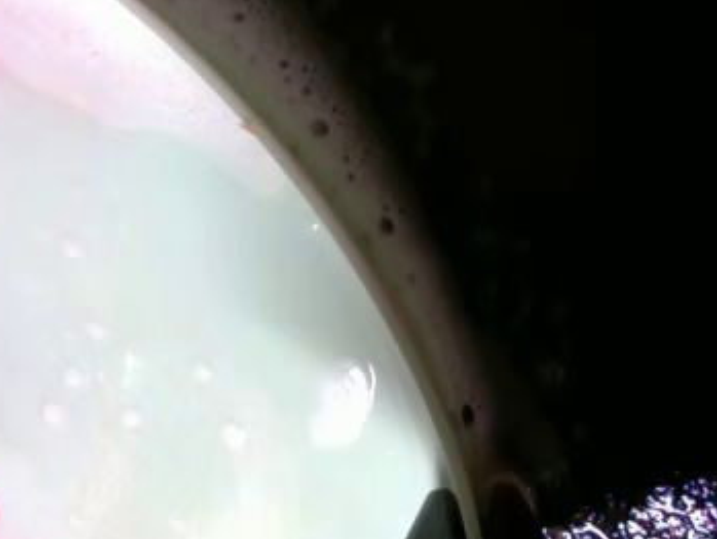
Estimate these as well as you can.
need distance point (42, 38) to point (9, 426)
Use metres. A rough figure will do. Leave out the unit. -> 0.07
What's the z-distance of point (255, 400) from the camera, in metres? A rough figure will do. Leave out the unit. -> 0.11
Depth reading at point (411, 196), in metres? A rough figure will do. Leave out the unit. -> 0.09
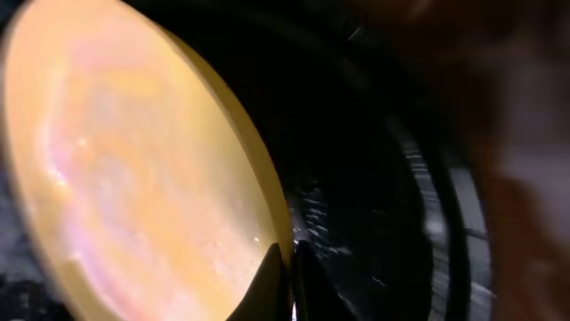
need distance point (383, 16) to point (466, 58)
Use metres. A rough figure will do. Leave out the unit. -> 0.05
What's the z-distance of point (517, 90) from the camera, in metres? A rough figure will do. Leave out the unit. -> 0.15
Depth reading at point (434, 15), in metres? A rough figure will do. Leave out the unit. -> 0.15
